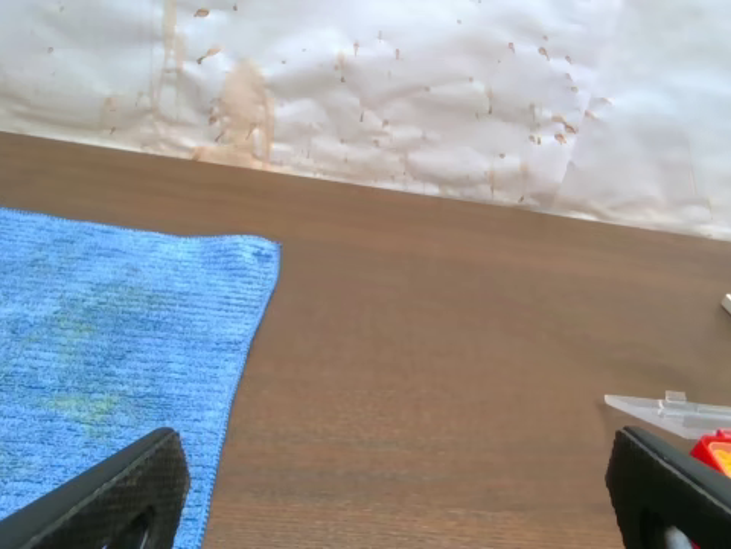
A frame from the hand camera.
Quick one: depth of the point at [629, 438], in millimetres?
84 millimetres
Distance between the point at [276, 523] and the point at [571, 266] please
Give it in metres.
0.403 metres
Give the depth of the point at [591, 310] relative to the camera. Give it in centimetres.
45.4 centimetres
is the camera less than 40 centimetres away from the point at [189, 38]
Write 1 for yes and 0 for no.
0
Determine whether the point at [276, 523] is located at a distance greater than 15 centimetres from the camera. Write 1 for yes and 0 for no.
1
